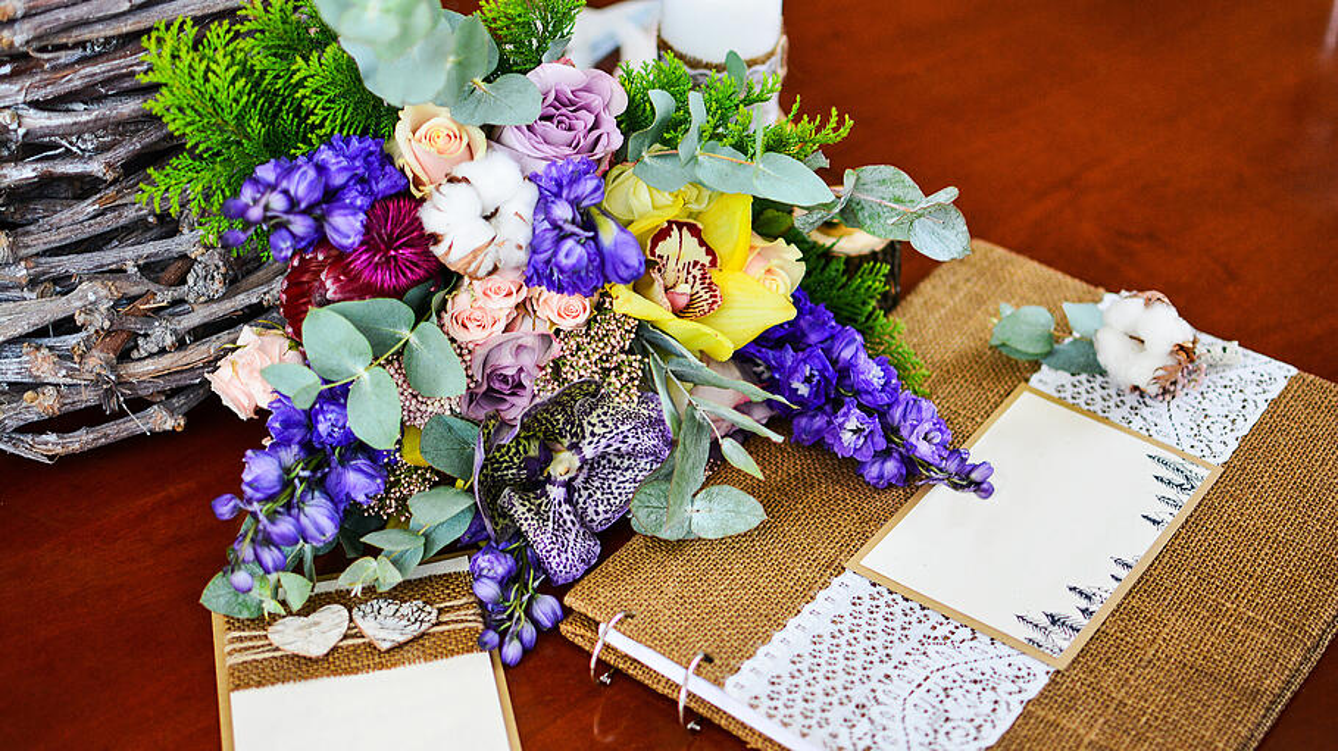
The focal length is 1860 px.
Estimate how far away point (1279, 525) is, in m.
0.882
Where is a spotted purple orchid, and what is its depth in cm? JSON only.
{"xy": [568, 472], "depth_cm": 85.5}
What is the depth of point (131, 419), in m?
0.919
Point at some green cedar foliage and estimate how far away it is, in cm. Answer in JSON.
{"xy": [724, 109], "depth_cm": 83.9}
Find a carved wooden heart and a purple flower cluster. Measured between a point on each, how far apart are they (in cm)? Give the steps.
Carved wooden heart: pixel (393, 620), depth ≈ 82.9 cm
Purple flower cluster: pixel (857, 404), depth ≈ 89.6 cm
Offset in the image plane ≈ 23.5 cm
Depth offset = 89.6 − 82.9 = 6.7 cm
Distance = √(offset in the image plane² + depth offset²) = √(23.5² + 6.7²) = 24.4 cm
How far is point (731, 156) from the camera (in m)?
0.824
